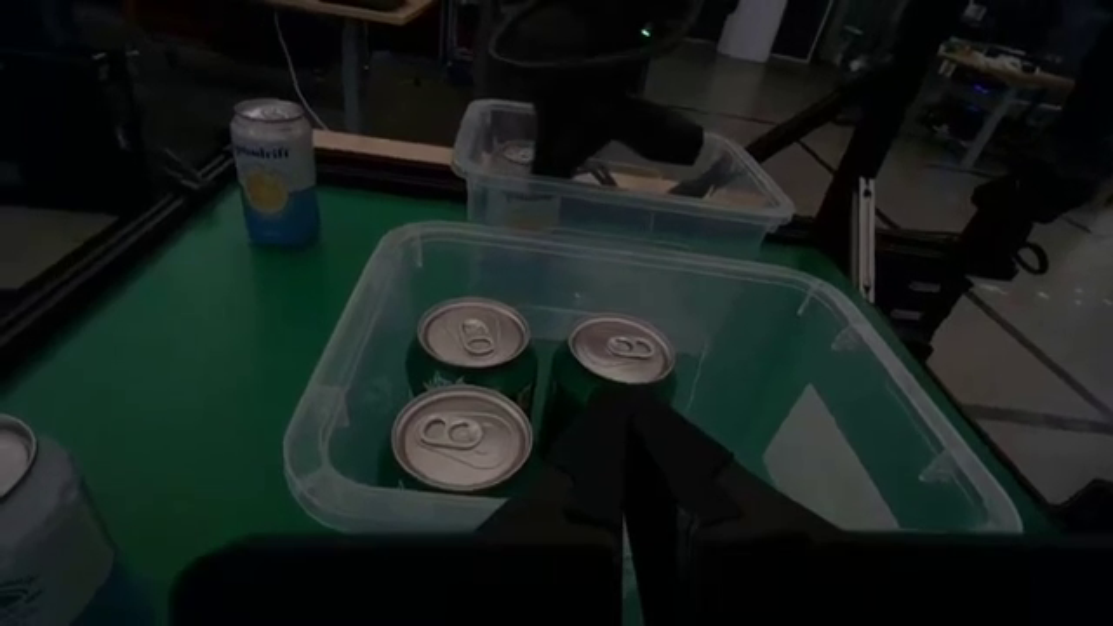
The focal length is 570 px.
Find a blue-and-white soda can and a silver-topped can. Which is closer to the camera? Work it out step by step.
Blue-and-white soda can: at (66, 585), depth ≈ 19.8 cm
Silver-topped can: at (470, 348), depth ≈ 26.2 cm
Comparison: 19.8 < 26.2
Answer: blue-and-white soda can
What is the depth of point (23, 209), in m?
2.011
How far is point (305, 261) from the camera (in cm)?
51.9
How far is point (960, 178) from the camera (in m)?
3.676
